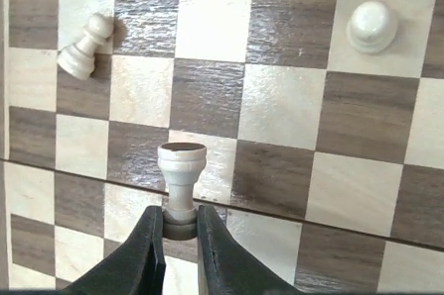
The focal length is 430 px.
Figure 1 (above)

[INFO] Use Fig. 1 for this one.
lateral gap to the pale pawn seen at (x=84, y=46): Left by 0.042 m.
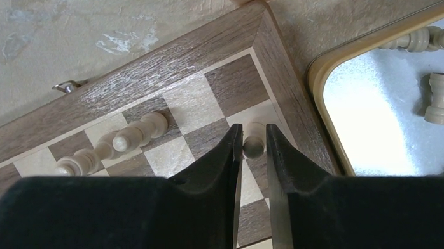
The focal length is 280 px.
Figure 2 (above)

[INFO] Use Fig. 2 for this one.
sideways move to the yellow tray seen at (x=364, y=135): Right by 0.076 m.
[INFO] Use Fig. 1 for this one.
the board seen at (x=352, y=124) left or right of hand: Right.
